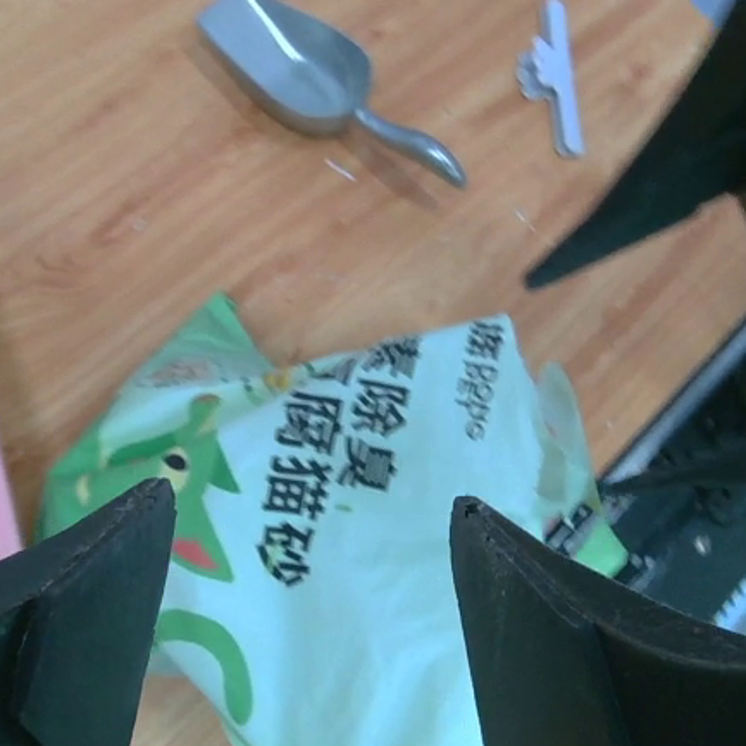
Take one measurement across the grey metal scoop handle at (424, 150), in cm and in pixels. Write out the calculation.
Actual size ≈ 9.3 cm
Edge pixels: (356, 110), (466, 174)
Size in the image = √((466 − 356)² + (174 − 110)²) = 127 px
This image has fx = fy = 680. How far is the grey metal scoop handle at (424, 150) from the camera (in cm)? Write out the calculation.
Depth = focal length × actual size ÷ size in the image = 680 × 9.3 ÷ 127 = 49.8 cm
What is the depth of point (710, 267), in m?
0.533
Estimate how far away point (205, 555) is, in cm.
29.5
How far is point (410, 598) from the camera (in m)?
0.273
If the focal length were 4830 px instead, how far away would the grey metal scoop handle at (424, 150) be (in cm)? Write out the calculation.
Depth = focal length × actual size ÷ size in the image = 4830 × 9.3 ÷ 127 = 353.7 cm
